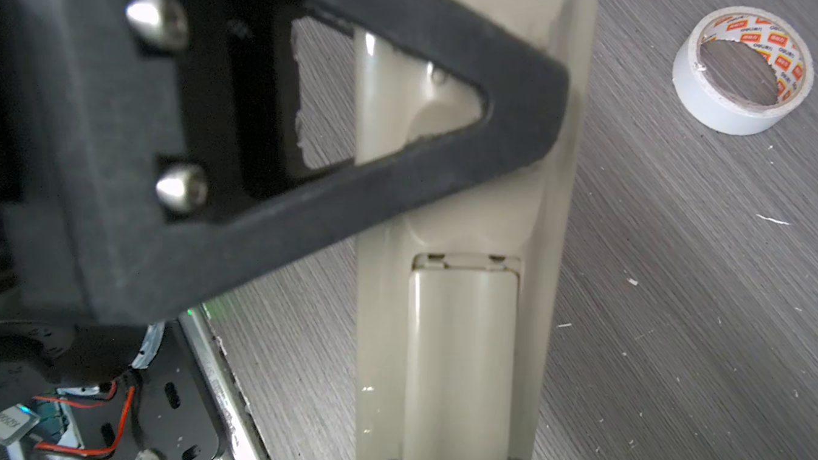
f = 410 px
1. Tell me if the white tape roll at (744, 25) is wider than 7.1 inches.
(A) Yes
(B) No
B
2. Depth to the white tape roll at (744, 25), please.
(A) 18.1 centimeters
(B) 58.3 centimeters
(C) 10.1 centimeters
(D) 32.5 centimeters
D
